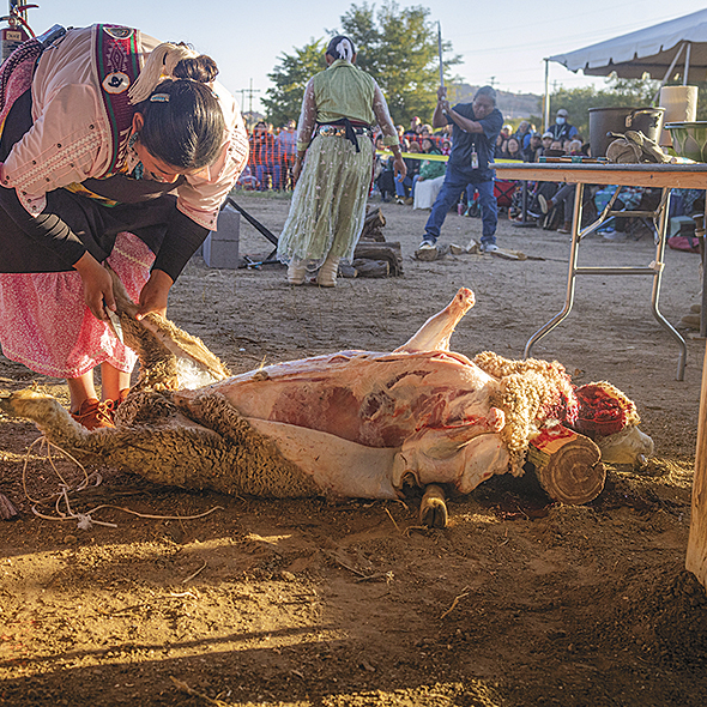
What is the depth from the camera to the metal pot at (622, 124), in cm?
361.7
